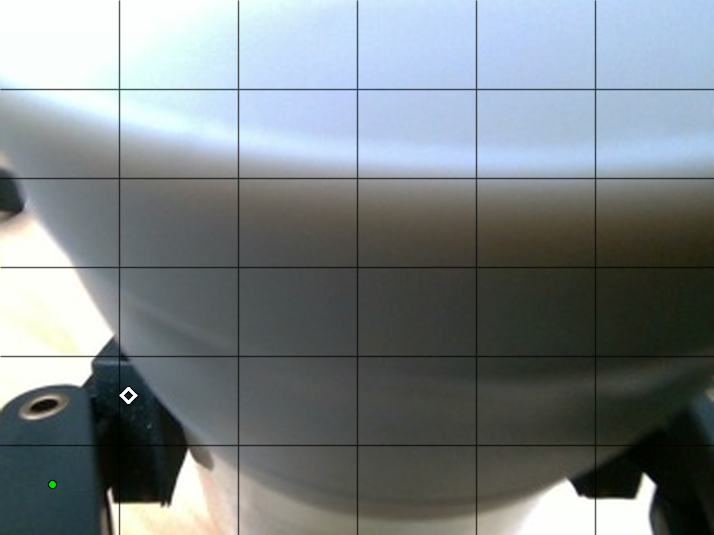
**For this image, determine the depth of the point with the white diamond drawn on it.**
approximately 6.8 centimetres

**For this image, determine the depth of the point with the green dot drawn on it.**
approximately 5.1 centimetres

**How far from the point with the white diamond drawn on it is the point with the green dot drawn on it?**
approximately 1.8 centimetres

